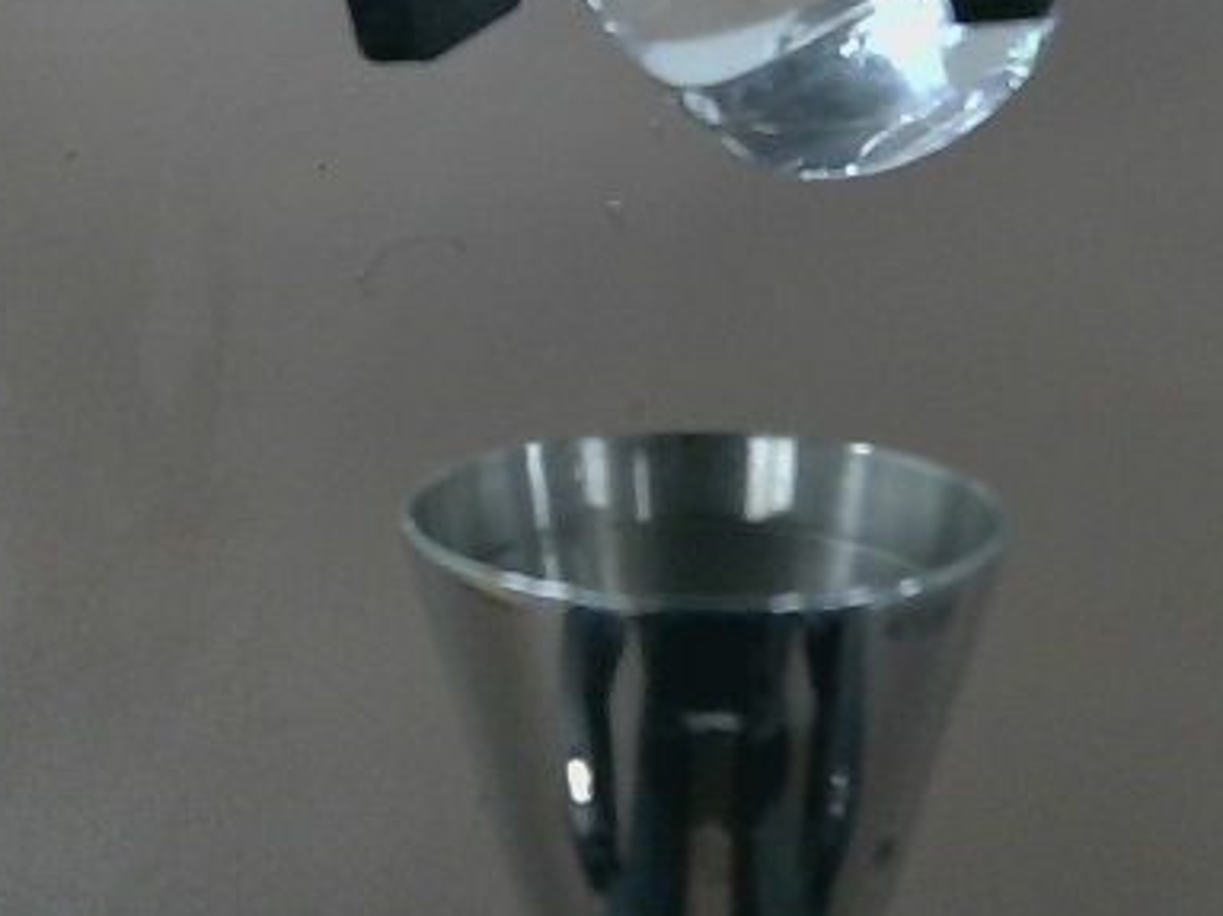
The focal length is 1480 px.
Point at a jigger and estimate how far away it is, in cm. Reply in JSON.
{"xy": [707, 633], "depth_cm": 10.0}
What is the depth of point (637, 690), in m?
0.10
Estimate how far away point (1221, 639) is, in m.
0.28
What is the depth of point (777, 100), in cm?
15.8
